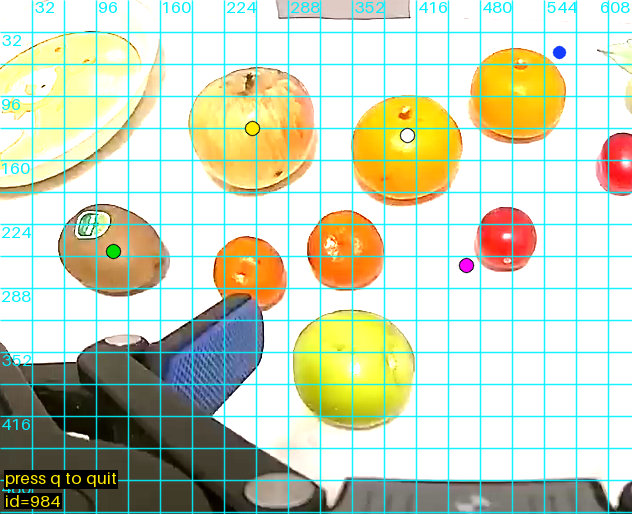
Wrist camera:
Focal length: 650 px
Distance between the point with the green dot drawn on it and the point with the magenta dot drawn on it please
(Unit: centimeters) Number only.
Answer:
18.8
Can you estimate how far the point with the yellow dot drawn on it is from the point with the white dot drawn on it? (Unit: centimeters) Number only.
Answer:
8.3
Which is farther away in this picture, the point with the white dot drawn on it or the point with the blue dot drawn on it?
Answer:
point with the blue dot drawn on it
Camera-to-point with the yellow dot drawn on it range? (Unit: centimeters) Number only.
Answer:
34.6
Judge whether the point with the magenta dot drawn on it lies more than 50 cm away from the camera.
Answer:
no
